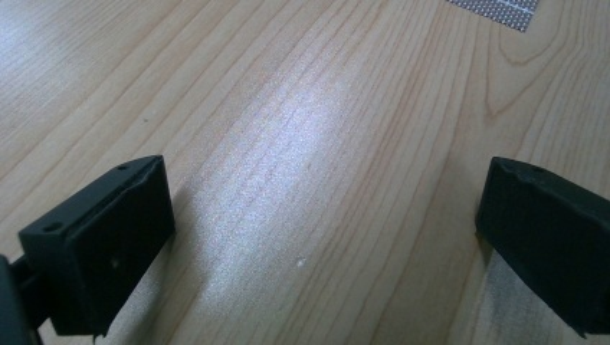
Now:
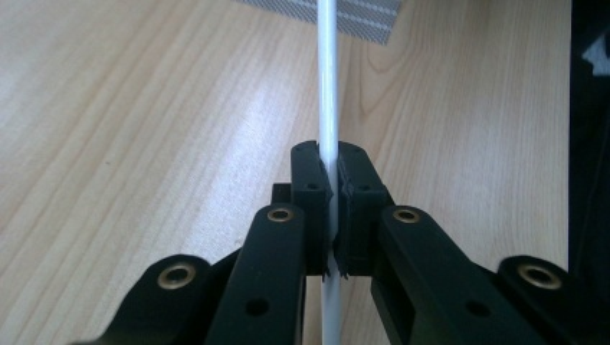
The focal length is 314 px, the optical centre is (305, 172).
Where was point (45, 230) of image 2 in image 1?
[50, 192]
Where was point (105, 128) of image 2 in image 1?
[151, 77]
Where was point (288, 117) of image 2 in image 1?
[387, 101]
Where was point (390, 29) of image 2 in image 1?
[532, 12]
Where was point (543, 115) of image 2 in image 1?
out of view
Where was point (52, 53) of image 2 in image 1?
out of view
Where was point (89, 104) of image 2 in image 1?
[138, 45]
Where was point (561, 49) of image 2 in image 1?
out of view
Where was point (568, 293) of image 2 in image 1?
on the gripper
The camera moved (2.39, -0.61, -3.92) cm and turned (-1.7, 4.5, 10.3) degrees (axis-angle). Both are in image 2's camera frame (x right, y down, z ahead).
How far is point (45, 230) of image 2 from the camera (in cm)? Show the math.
Same point in image 1: (50, 192)
Lens distortion: small
Corrected for the turn = (50, 192) rotated by (1.7, -4.5, -10.3) degrees = (15, 234)
Parallax in x = 15 − 45 = -30 px
Pixels from centre = 15 − 305 = -290 px
Depth = (focal length × move right − pixels from centre × move ahead) ÷ parallax = (314 × 2.39 − (-290) × (-3.92)) ÷ (-30) = (750.46 − 1136.8) ÷ (-30) = -386.34 ÷ (-30) = 12.9 cm
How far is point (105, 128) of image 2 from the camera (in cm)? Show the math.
Same point in image 1: (151, 77)
Lens distortion: small
Corrected for the turn = (151, 77) rotated by (1.7, -4.5, -10.3) degrees = (101, 95)
Parallax in y = 95 − 128 = -33 px
Pixels from centre = 95 − 172 = -77 px
Depth = (focal length × move down − pixels from centre × move ahead) ÷ parallax = (314 × (-0.61) − (-77) × (-3.92)) ÷ (-33) = (-191.54 − 301.84) ÷ (-33) = -493.38 ÷ (-33) = 15.0 cm
